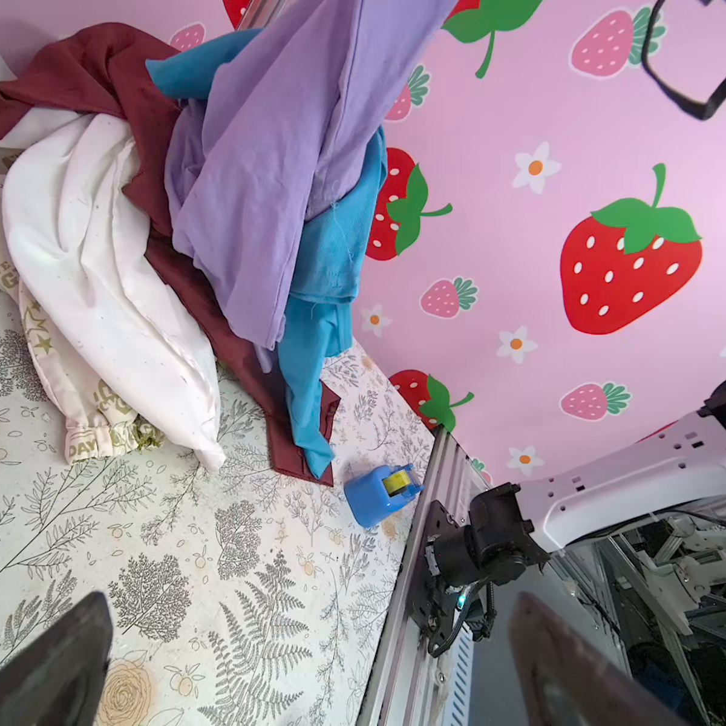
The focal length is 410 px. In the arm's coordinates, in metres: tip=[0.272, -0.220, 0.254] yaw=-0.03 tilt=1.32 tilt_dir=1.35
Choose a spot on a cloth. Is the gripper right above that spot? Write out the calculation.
Cloth: at (77, 233)
Where the gripper would land: below the picture
Offset right in the picture ≈ -0.120 m
Offset up in the picture ≈ 0.282 m
Picture right, in the arm's axes = (cos(yaw), sin(yaw)) = (cos(-0.03), sin(-0.03)) = (1.000, -0.030)
Picture up, in the arm's axes = (-sin(yaw), cos(yaw)) = (0.030, 1.000)
Move = offset right × picture right + offset up × picture up = -0.120 × (1.000, -0.030) + 0.282 × (0.030, 1.000) = (-0.112, 0.286) m
New position = tip + move = (0.272, -0.220) + (-0.112, 0.286) = (0.160, 0.066) m
Length of the move = √((-0.112)² + 0.286²) = 0.307 m
Lined up (within 0.02 m)? 0.307 ≥ 0.02, so no
